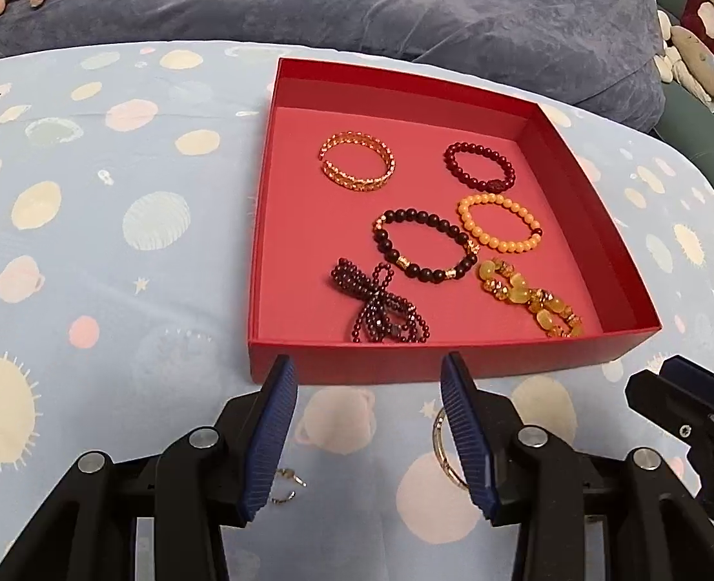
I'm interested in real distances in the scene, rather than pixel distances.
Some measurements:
I'd like to know the distance between the spot at pixel (662, 160) and the spot at pixel (326, 535).
Answer:
66.0cm
I'd like to know the distance between the spot at pixel (530, 362) and the spot at pixel (312, 565).
Answer:
15.2cm
I'd like to know the distance between the spot at pixel (622, 134) and the spot at pixel (450, 101).
Answer:
35.5cm
Which one is less deep in the scene, the spot at pixel (254, 351) or the spot at pixel (530, 362)?
Answer:
the spot at pixel (254, 351)
depth from camera for the spot at pixel (450, 101)
Answer:
31.8cm
Are the camera and the spot at pixel (326, 535) less than 10cm apart? Reply YES or NO.
Answer:
NO
The spot at pixel (312, 565) — depth?
Answer:
14.9cm
